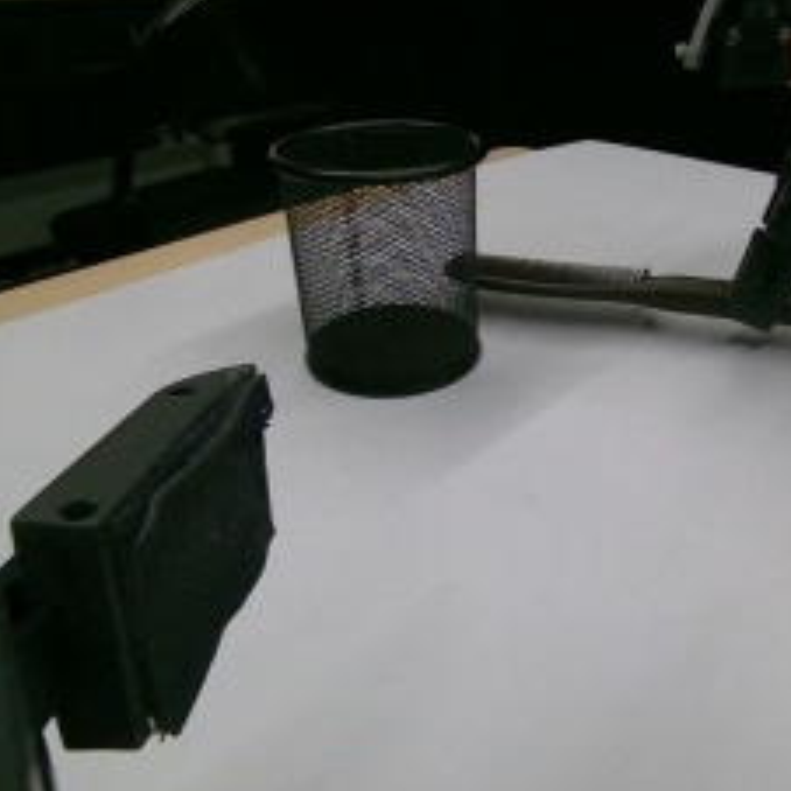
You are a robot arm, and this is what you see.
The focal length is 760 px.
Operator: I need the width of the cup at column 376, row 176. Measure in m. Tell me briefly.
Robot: Measured across, the cup at column 376, row 176 comes to 0.07 m.
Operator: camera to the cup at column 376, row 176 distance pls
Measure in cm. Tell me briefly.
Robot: In camera coordinates, the cup at column 376, row 176 has a depth of 28 cm.
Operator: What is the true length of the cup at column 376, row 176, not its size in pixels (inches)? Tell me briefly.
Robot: At full length, the cup at column 376, row 176 measures close to 5 in.
